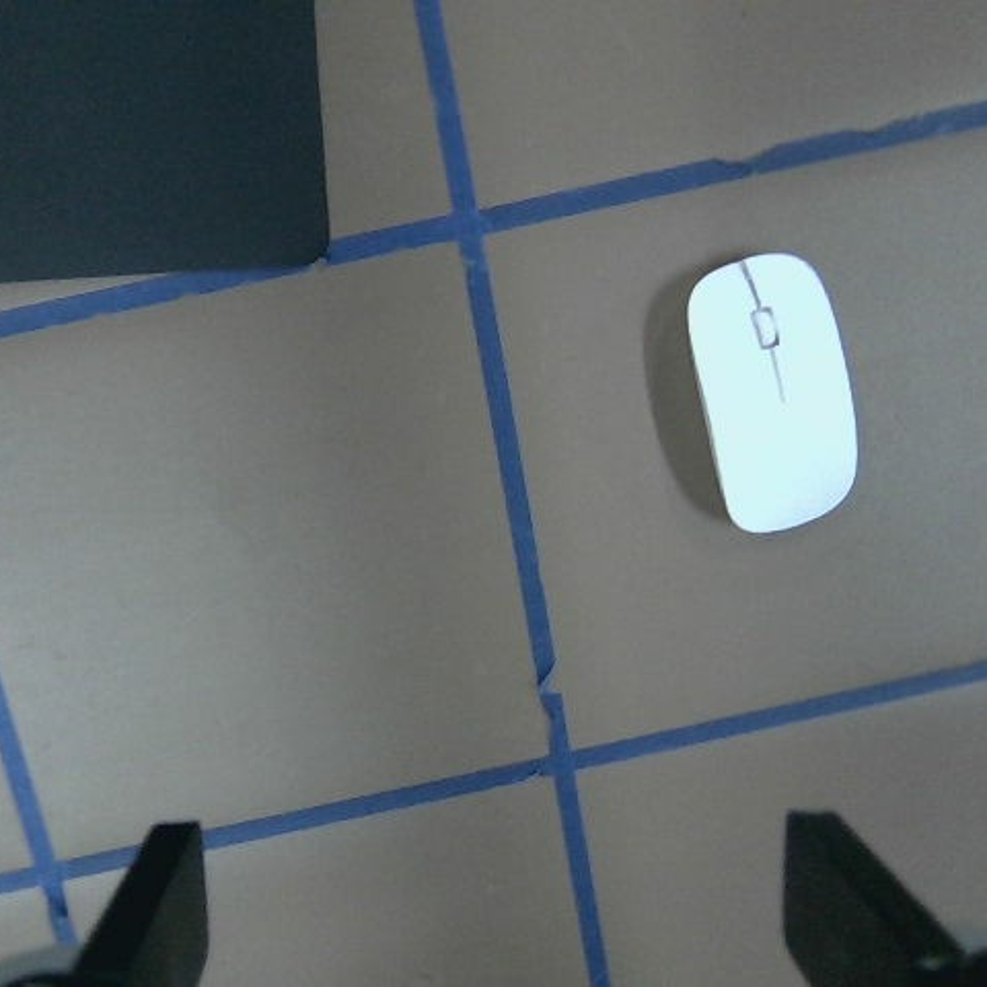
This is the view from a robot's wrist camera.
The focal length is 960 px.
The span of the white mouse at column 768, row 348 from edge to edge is 0.058m.
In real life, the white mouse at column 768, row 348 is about 0.112m long.
